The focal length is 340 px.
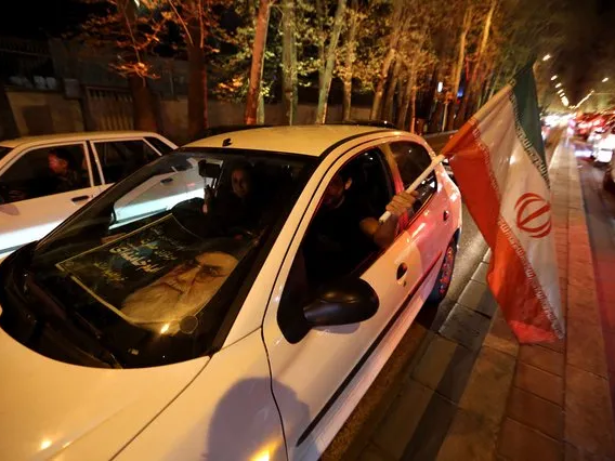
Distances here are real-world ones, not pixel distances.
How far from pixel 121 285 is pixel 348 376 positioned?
1.28 metres

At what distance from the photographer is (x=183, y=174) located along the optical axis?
2.89 meters

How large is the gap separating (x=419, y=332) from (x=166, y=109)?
12.3 metres

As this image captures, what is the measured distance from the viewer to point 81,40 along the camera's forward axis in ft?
35.2

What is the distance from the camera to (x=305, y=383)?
1.51 metres

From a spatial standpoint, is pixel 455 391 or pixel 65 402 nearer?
pixel 65 402

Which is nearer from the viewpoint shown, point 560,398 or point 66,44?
point 560,398

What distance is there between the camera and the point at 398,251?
7.42 ft

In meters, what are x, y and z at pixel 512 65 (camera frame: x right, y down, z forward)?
(20.71, -16.66, 34.07)

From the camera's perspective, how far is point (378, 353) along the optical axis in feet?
7.06

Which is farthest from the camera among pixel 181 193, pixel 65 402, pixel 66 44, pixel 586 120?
pixel 586 120

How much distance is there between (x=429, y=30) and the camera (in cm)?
1717

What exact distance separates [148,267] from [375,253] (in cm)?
134

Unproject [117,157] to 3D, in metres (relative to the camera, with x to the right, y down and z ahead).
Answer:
(-2.57, -0.99, 4.71)

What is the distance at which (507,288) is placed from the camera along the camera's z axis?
2.36 m

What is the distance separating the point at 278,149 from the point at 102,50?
12.3m

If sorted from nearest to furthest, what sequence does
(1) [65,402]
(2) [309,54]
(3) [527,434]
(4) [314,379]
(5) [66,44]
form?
(1) [65,402] → (4) [314,379] → (3) [527,434] → (5) [66,44] → (2) [309,54]

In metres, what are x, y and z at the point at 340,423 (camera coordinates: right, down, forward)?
(0.17, 1.01, 1.79)

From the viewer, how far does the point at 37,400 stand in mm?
1204

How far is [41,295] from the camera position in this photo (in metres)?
1.66

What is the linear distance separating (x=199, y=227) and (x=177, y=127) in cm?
1192

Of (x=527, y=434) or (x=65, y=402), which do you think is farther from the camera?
(x=527, y=434)

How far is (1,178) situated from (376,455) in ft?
15.8
